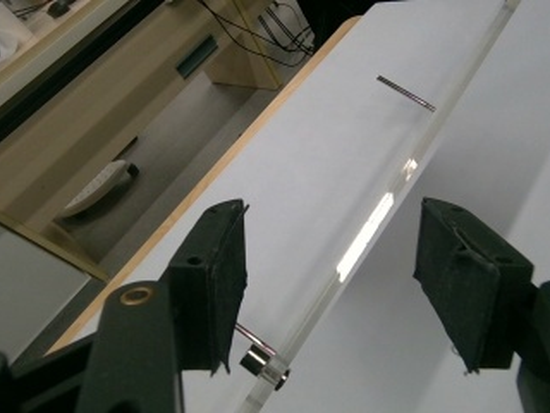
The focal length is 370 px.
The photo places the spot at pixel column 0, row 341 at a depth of 1.30 m.
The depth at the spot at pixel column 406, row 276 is 0.31 m.
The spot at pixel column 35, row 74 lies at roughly 1.15 m from the camera.
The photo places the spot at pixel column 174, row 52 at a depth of 1.44 m.
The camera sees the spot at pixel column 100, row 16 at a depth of 1.17 m.
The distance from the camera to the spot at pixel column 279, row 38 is 1.81 m.
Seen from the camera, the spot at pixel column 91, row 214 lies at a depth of 1.88 m.
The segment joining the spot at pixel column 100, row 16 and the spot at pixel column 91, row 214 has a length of 1.01 m.
